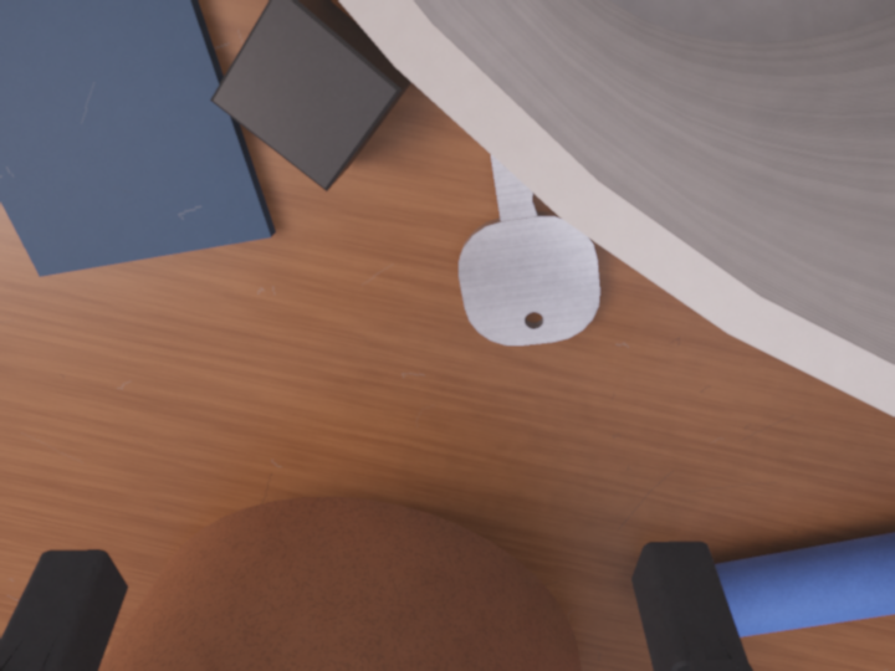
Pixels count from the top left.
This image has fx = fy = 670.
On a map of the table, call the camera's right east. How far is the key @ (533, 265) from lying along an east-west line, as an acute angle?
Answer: 80°
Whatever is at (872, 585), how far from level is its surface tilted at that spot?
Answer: 38°
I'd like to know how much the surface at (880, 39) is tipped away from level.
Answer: 81°
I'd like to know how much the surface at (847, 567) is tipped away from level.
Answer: 69°
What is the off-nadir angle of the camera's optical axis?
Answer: 29°
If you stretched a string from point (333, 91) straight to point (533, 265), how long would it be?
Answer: 50 mm
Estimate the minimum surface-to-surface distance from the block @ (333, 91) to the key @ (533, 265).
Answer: 14 mm
